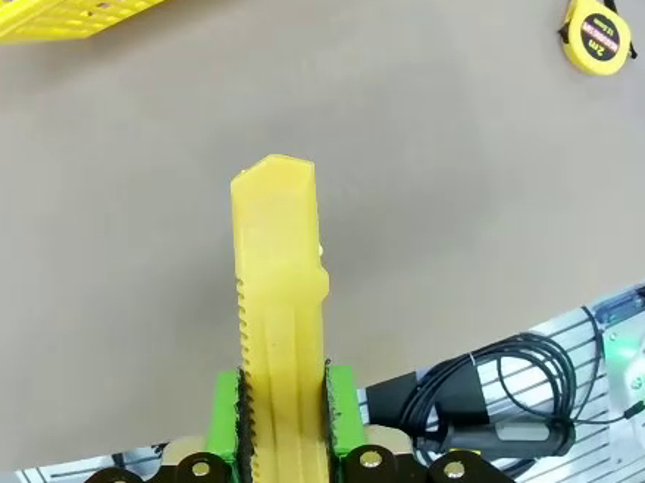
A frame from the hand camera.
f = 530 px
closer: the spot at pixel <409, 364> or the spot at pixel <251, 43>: the spot at pixel <251, 43>
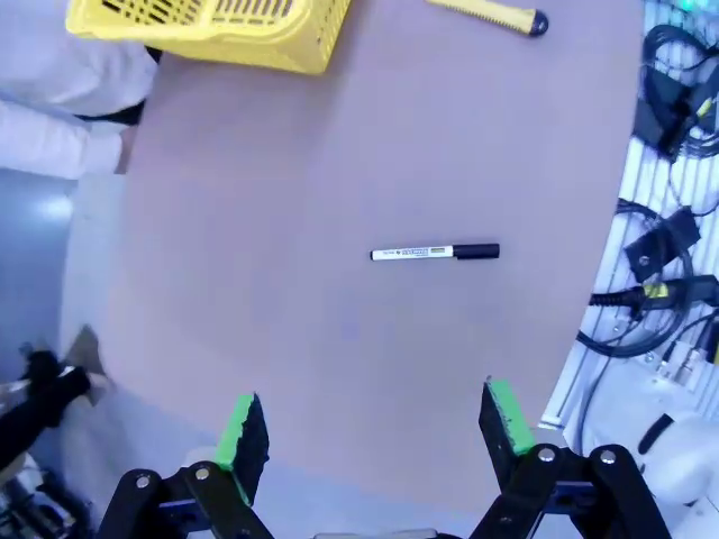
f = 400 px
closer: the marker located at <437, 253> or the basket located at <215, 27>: the basket
